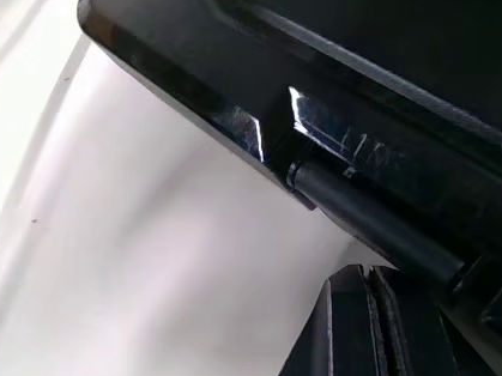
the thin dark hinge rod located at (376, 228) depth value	0.076 m
